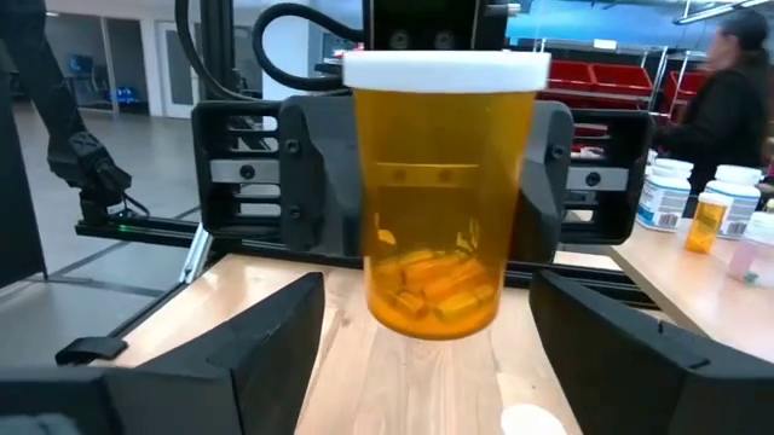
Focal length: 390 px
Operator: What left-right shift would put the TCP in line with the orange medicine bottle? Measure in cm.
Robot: 32.3 centimeters right, approximately.
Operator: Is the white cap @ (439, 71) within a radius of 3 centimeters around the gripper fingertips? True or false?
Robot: false
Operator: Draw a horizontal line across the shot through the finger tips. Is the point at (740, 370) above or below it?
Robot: In the shot, the point at (740, 370) is below the finger tips.
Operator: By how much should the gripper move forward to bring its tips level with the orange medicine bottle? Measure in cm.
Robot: Roughly 28.3 centimeters ahead of the tips.
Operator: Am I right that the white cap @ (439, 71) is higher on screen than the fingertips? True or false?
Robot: True.
